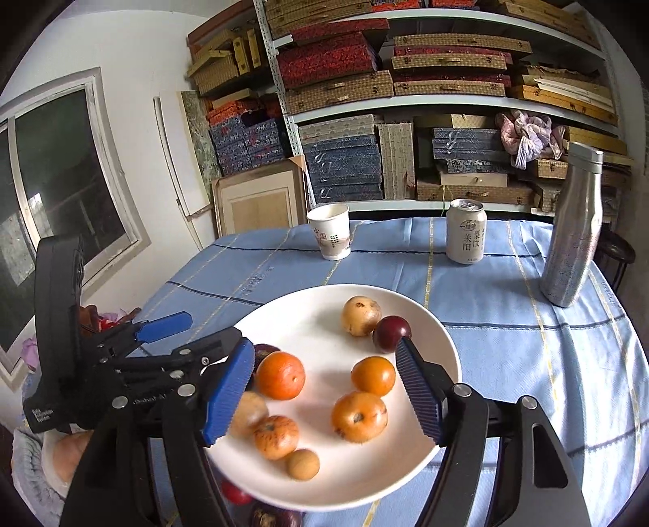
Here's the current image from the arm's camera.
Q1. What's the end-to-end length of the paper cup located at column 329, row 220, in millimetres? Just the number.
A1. 102

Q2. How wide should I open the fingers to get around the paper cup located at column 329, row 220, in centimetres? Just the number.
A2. 6.0

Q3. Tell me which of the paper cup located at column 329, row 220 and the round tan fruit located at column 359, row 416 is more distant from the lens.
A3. paper cup

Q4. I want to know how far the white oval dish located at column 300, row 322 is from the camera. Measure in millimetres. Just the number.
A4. 309

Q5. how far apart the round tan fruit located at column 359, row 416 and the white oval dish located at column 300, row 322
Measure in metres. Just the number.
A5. 0.162

